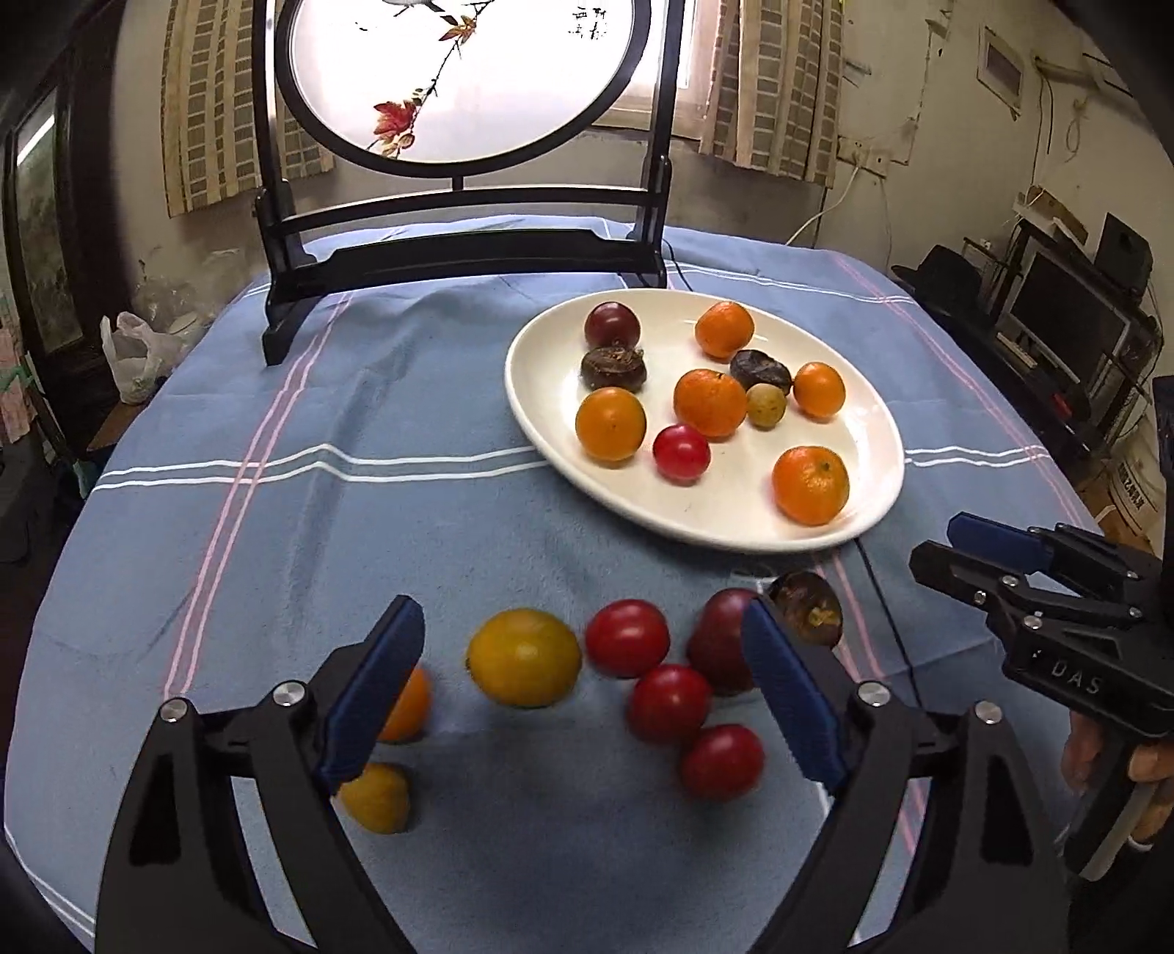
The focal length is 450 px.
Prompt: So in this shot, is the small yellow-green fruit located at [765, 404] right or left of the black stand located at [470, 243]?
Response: right

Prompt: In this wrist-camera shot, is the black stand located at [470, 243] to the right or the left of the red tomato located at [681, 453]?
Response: left

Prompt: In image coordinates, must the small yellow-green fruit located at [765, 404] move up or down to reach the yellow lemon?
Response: down

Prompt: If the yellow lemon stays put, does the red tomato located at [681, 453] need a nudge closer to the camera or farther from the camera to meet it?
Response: closer

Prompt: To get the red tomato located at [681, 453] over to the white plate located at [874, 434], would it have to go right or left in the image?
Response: right

